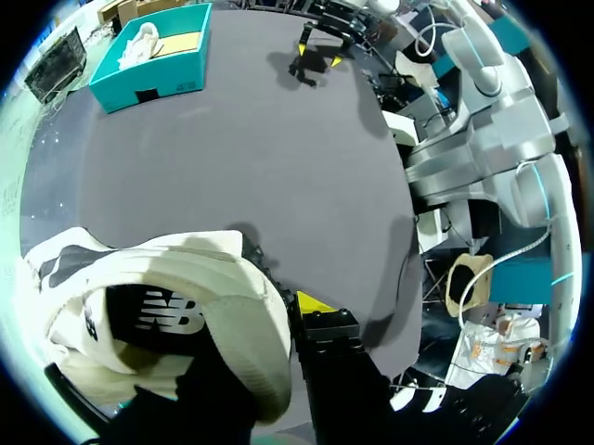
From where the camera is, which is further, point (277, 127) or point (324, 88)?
point (324, 88)

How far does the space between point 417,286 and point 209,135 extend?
2.510 ft

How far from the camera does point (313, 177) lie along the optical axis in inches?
18.31

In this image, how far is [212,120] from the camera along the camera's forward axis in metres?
0.40

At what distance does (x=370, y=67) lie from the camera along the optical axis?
5.758 ft

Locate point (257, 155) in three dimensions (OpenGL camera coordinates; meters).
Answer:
(-0.074, 0.152, -0.428)

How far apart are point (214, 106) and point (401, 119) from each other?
3.598 feet

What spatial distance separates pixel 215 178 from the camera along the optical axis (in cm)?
39.3

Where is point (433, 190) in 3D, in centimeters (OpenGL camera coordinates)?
(70.3, 15.3, -76.6)

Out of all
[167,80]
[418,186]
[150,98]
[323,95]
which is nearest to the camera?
[167,80]

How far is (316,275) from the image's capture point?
1.441 ft

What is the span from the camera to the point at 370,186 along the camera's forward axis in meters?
0.52

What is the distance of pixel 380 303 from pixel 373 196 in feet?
1.02

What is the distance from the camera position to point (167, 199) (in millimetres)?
354

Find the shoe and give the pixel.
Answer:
(177, 316)

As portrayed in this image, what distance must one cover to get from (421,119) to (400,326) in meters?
1.28

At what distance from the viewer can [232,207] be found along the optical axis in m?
0.40

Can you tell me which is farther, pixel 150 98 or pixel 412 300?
pixel 412 300
